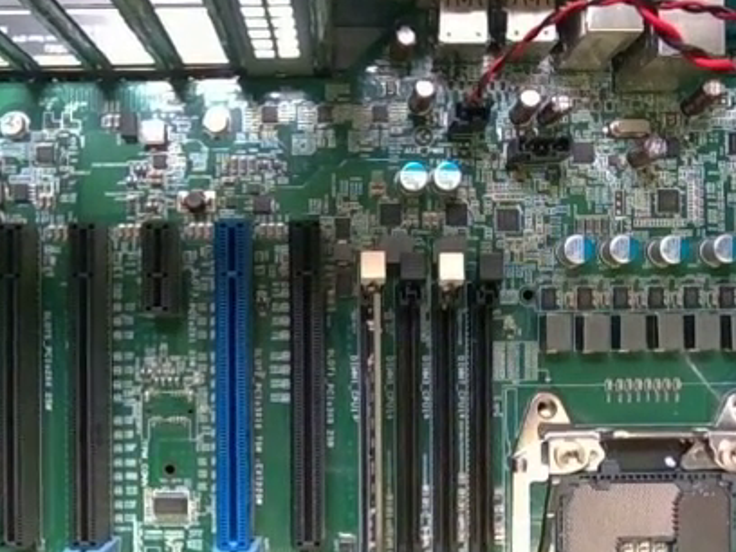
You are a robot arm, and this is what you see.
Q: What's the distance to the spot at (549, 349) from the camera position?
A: 20.0 centimetres.
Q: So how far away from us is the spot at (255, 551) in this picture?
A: 19.1 centimetres.
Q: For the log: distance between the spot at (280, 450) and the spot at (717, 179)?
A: 14.8 centimetres.
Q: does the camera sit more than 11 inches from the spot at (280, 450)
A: No.
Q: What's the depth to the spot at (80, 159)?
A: 20.3 centimetres.
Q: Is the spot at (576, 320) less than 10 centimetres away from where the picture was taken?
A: No.
